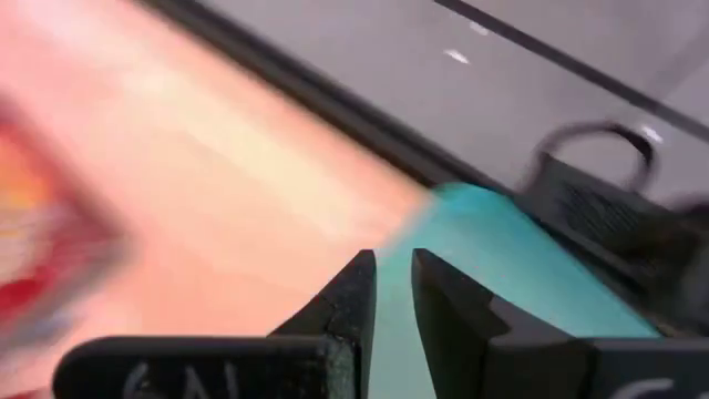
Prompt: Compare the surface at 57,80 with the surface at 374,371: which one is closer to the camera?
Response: the surface at 374,371

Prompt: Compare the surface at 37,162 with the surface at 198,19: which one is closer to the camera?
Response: the surface at 37,162

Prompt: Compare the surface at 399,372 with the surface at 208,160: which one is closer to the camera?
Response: the surface at 399,372

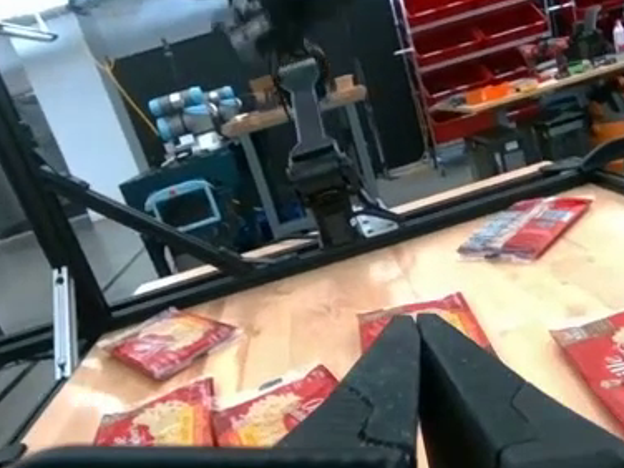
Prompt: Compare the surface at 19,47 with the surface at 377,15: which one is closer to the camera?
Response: the surface at 377,15

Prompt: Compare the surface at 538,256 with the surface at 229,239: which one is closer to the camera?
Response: the surface at 538,256

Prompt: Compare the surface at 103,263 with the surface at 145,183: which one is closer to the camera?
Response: the surface at 145,183

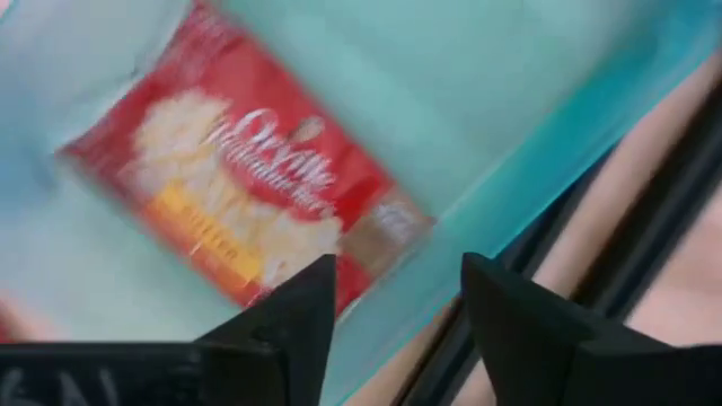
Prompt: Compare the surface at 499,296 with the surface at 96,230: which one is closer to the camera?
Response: the surface at 499,296

